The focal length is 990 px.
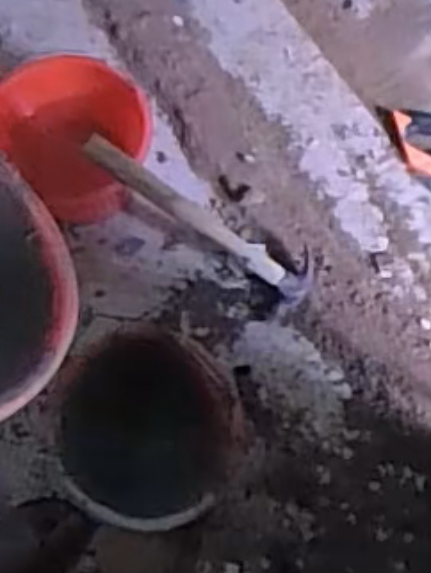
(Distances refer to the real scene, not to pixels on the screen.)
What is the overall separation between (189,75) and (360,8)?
0.961 feet

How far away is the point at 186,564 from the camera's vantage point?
1297mm

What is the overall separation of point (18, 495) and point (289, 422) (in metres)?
0.366

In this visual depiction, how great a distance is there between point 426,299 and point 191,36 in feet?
1.789

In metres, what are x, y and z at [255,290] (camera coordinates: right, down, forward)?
(0.057, 0.006, 1.386)

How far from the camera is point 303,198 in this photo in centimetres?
144.7

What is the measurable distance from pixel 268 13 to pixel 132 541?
0.824m

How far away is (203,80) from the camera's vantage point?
1.509 metres

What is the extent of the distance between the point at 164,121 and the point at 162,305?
283 millimetres

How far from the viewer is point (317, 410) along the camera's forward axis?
4.423 ft

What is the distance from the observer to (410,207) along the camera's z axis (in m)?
1.433

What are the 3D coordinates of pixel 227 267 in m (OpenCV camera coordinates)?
(0.017, -0.027, 1.398)

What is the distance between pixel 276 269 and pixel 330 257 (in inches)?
3.26

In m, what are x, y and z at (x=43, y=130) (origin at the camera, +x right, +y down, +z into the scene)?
(-0.231, -0.211, 1.354)

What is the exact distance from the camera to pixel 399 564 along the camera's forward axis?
50.03 inches

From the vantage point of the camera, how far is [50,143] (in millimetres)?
1344

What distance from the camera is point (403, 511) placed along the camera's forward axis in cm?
129.2

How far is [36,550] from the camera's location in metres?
1.287
